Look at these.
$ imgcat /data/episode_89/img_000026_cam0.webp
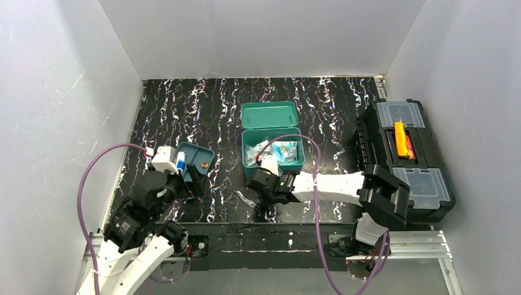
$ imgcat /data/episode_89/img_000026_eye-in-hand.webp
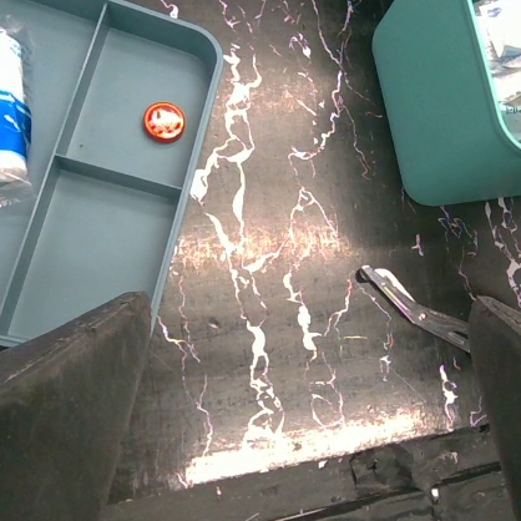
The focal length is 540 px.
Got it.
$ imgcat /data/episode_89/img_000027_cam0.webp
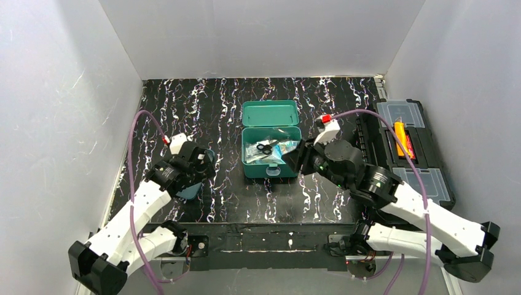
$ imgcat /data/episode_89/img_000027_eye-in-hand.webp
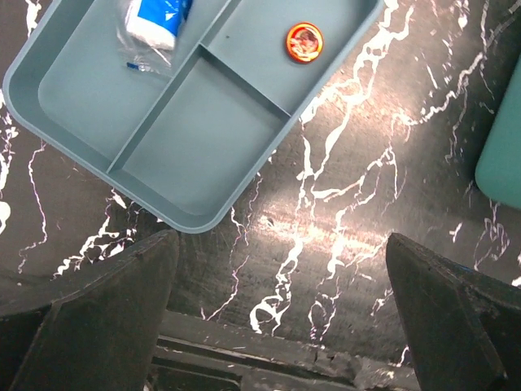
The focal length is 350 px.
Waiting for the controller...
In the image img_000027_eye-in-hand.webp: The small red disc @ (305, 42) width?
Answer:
2.6 cm
